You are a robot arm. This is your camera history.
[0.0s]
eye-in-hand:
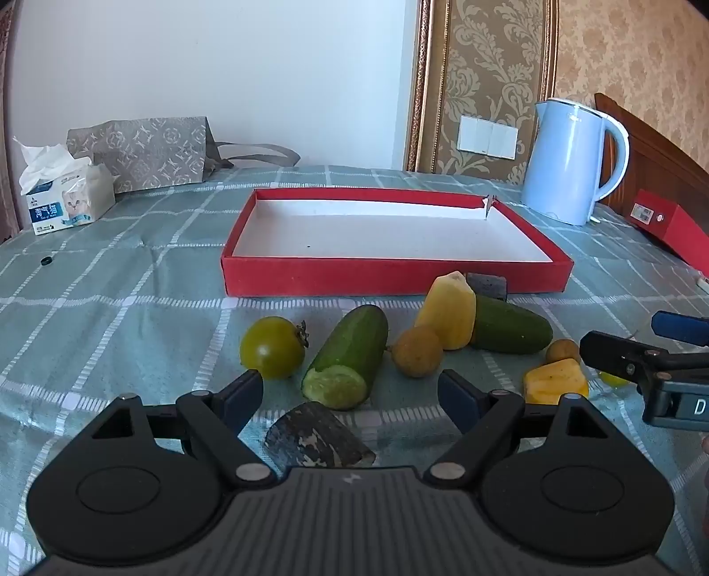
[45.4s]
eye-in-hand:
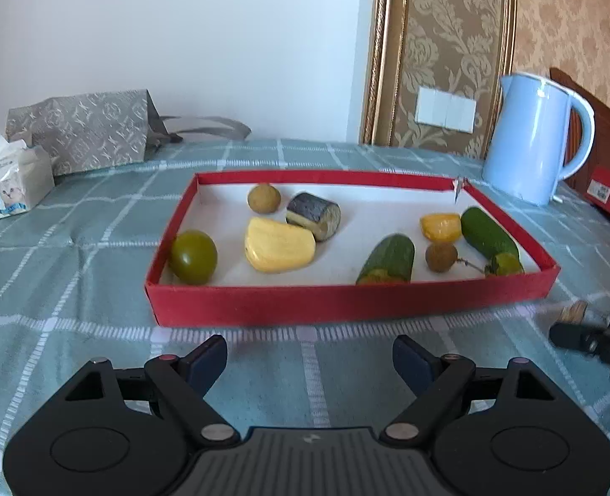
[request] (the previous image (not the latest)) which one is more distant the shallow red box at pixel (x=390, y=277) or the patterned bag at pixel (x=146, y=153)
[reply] the patterned bag
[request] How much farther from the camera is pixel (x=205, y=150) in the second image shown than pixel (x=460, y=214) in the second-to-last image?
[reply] 0.083 m
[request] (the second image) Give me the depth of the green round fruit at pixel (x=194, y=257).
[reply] roughly 0.198 m
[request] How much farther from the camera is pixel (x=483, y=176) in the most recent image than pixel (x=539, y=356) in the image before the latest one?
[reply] 0.314 m
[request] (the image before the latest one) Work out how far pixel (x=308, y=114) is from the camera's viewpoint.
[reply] roughly 0.730 m
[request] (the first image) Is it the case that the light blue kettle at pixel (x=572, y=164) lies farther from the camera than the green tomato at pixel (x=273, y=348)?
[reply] yes
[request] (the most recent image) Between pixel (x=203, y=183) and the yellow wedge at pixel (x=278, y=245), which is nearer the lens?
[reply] the yellow wedge at pixel (x=278, y=245)
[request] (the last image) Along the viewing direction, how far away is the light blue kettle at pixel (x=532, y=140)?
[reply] roughly 0.421 m
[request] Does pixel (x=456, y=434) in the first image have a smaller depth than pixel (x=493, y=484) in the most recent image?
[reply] no
